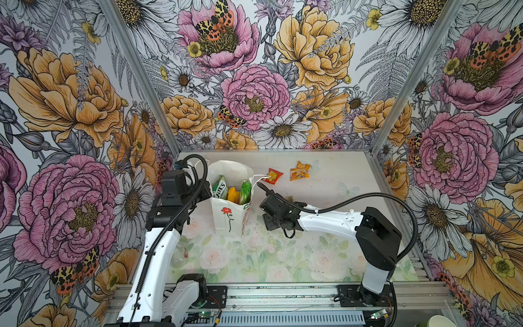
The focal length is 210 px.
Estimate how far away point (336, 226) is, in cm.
52.9
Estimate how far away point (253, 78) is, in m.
0.933
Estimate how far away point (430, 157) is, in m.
0.861
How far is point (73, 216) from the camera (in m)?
0.596
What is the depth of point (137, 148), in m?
0.887
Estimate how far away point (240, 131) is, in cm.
115.9
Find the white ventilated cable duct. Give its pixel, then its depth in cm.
(355, 317), 72.2 cm
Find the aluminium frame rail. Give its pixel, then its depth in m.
(257, 296), 0.768 m
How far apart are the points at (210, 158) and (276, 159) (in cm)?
38.4
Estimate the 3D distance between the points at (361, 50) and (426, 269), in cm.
95.7
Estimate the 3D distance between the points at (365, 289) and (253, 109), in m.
0.878
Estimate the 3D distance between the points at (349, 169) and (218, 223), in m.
0.764
